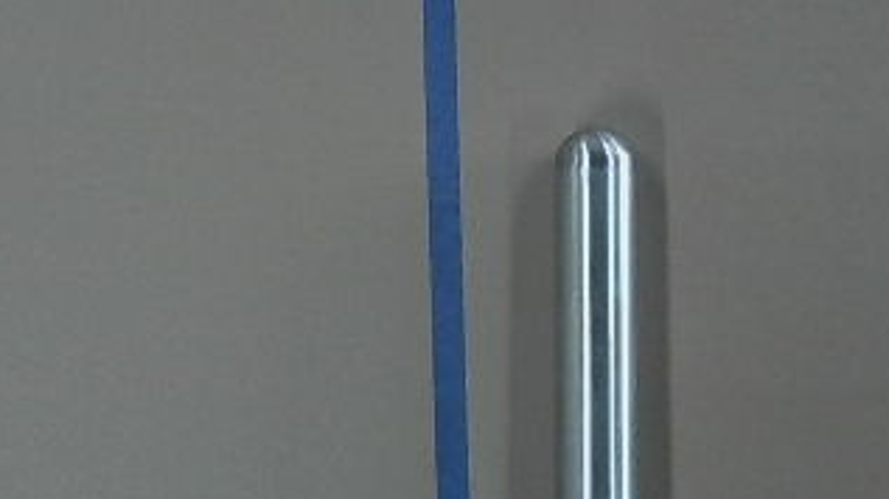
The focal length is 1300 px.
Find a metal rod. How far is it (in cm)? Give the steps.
Location: (595, 161)
Opposite edges: (562, 434), (632, 434)
Apparent size = 632 - 562 = 70 px
Actual size ≈ 2.0 cm
Depth = focal length * actual size / apparent size = 1300 * 2.0 / 70 = 37.1 cm
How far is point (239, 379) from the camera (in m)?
0.388
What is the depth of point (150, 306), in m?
0.387
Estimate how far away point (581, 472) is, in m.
0.379
